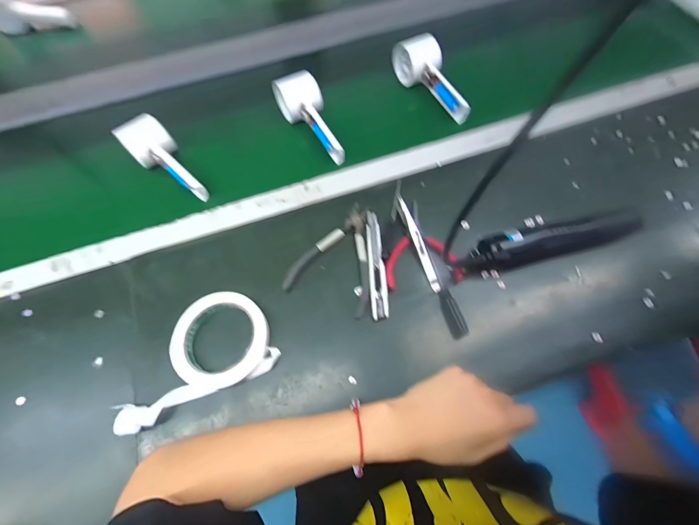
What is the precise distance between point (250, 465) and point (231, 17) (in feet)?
3.26

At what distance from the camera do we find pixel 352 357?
35.1 cm

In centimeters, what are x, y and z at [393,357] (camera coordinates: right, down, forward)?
(5.0, 10.7, 35.0)

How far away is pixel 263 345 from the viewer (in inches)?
13.58

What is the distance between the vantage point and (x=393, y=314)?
36.3 centimetres

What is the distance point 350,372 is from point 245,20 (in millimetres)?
939

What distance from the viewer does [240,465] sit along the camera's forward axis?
258 mm

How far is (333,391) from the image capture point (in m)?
0.34

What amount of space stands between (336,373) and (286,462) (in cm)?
10.1

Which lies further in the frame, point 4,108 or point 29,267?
point 4,108

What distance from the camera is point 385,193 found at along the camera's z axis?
16.73 inches

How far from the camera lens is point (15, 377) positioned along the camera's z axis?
0.35 metres

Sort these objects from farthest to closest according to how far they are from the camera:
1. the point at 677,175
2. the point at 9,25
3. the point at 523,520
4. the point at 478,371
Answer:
1. the point at 9,25
2. the point at 677,175
3. the point at 478,371
4. the point at 523,520

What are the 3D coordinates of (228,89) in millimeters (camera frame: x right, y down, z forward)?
(-330, -473, 848)

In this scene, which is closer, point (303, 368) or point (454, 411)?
point (454, 411)

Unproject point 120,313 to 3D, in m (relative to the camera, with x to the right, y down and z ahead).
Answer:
(-0.279, 0.063, 0.380)

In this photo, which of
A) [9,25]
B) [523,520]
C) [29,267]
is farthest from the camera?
[9,25]

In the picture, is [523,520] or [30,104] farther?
[30,104]

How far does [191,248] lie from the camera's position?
404mm

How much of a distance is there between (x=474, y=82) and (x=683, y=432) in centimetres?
82.2

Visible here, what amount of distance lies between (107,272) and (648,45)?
1.13 m

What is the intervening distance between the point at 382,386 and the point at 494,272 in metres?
0.19

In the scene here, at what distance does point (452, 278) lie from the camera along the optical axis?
382mm
